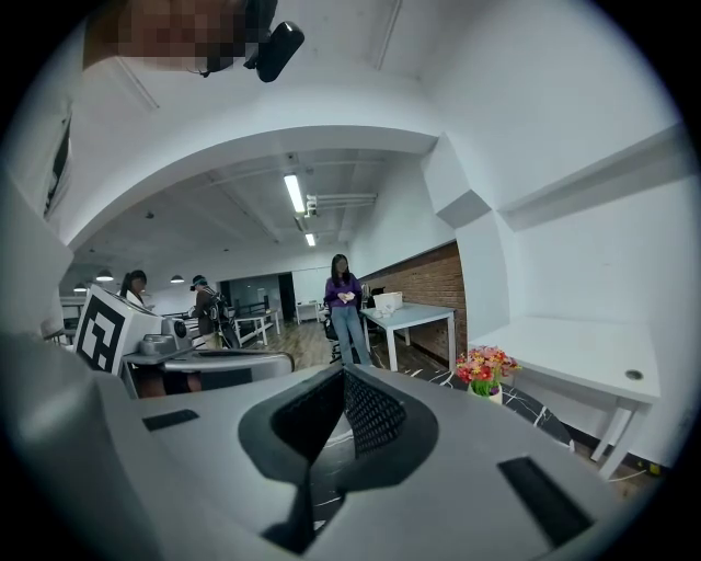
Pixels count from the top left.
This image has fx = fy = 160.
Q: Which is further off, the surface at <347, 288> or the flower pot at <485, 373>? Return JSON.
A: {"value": "surface at <347, 288>"}
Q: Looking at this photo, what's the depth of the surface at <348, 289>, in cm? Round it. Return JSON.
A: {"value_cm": 203}
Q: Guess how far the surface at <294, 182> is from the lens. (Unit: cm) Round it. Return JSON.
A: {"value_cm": 223}
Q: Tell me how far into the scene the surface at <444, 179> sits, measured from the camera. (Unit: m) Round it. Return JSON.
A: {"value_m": 1.01}
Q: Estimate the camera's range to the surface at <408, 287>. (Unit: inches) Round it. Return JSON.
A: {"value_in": 101}
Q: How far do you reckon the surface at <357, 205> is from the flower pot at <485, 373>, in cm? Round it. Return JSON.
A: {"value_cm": 327}
